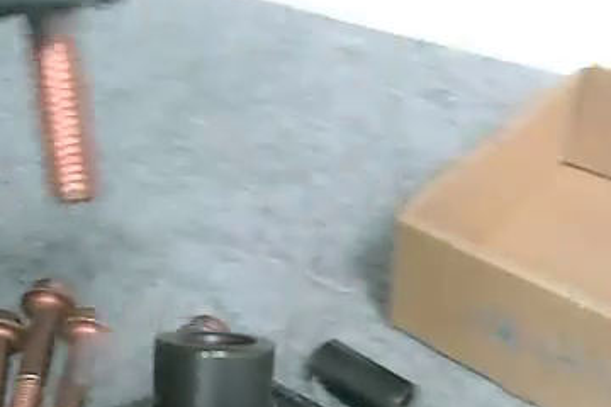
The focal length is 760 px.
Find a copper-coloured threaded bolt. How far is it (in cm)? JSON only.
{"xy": [63, 107], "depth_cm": 12.9}
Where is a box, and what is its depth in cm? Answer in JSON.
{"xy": [588, 260], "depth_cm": 31.7}
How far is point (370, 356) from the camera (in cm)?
28.0
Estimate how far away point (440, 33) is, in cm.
48.3
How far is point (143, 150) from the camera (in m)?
0.40
